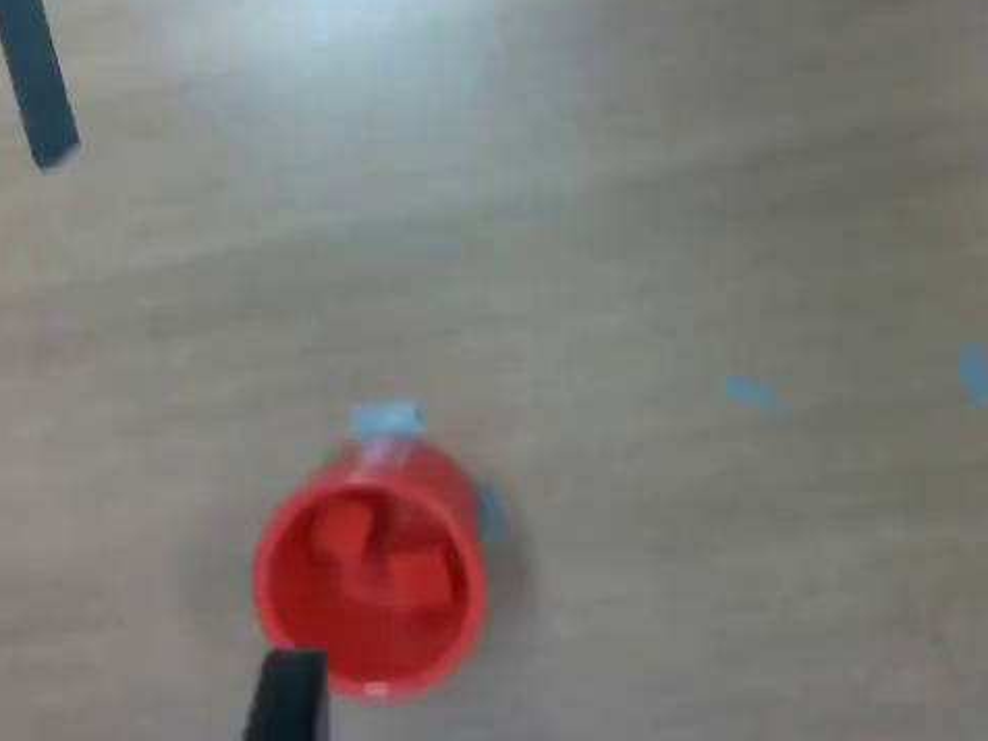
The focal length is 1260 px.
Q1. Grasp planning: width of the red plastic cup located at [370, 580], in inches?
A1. About 3.6 in.

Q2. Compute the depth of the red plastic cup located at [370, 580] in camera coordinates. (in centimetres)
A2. About 58.3 cm.

